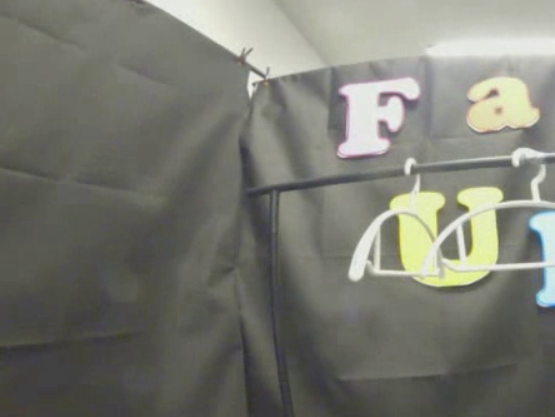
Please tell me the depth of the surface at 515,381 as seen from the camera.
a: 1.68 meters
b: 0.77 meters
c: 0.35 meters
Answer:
b: 0.77 meters
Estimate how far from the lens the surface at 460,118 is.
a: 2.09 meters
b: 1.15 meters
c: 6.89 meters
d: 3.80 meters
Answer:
b: 1.15 meters
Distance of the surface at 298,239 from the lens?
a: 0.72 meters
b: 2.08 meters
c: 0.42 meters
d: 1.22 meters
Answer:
d: 1.22 meters
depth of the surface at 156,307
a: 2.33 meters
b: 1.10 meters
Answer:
b: 1.10 meters
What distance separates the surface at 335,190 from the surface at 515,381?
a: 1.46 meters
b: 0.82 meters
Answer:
b: 0.82 meters
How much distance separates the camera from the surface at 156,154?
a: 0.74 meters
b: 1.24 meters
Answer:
b: 1.24 meters
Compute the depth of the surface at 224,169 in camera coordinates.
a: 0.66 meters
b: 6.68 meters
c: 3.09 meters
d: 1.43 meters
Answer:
d: 1.43 meters
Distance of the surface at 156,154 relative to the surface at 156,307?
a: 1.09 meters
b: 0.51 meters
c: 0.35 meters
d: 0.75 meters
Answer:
b: 0.51 meters
